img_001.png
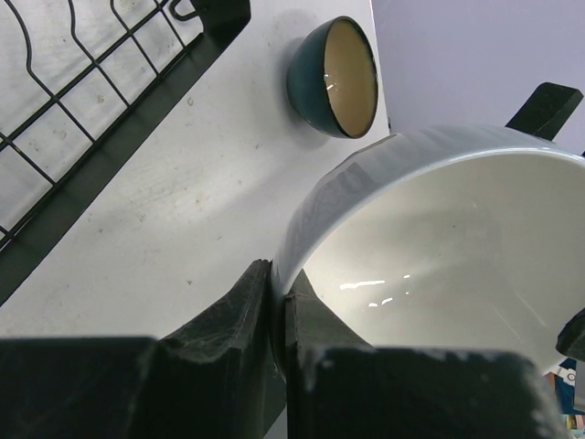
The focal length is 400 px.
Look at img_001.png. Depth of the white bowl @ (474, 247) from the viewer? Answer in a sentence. From where the picture was taken, the white bowl @ (474, 247) is about 0.170 metres away.
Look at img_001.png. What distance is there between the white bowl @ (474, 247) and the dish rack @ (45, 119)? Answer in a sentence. The direct distance between the white bowl @ (474, 247) and the dish rack @ (45, 119) works out to 0.251 metres.
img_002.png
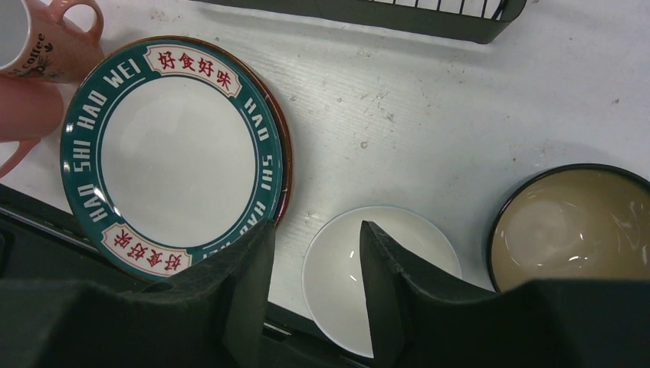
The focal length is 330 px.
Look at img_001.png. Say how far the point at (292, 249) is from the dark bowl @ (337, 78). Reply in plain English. Straight-line distance, the point at (292, 249) to the dark bowl @ (337, 78): 0.397 metres.
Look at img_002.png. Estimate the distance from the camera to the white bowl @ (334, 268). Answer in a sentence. The white bowl @ (334, 268) sits 0.285 metres from the camera.
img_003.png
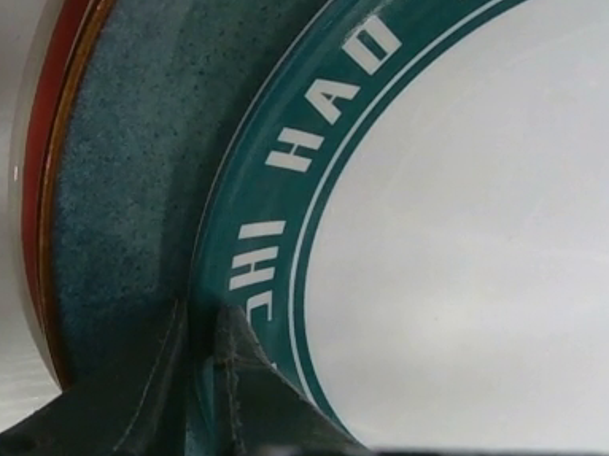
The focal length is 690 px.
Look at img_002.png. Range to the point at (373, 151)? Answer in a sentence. Along the camera's viewing axis, the point at (373, 151) is 0.303 metres out.
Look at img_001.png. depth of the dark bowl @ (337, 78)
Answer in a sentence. Along the camera's viewing axis, the dark bowl @ (337, 78) is 0.465 metres out.
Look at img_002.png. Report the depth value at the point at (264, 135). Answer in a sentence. The point at (264, 135) appears at a camera distance of 0.262 metres.
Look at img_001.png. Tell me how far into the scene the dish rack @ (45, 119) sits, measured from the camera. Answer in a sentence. The distance between the lens and the dish rack @ (45, 119) is 0.240 metres.
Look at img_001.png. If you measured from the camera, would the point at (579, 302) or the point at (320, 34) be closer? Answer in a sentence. Of the point at (579, 302) and the point at (320, 34), the shallower in depth is the point at (579, 302).
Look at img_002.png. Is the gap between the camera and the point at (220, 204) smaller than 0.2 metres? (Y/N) N
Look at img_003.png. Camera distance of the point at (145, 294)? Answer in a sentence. Looking through the camera, the point at (145, 294) is about 0.137 metres away.
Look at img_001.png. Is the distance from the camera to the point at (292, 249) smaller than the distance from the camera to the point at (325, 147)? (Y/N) Y
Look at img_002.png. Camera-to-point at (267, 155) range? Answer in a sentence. The camera sees the point at (267, 155) at a depth of 0.263 metres.
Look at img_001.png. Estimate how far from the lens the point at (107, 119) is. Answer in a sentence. Along the camera's viewing axis, the point at (107, 119) is 0.272 metres out.
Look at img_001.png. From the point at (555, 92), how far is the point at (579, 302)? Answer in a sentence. The direct distance between the point at (555, 92) and the point at (579, 302) works out to 0.127 metres.
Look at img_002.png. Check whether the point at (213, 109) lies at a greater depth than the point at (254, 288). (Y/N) Y
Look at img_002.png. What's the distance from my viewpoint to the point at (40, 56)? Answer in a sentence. The point at (40, 56) is at a depth of 0.262 metres.
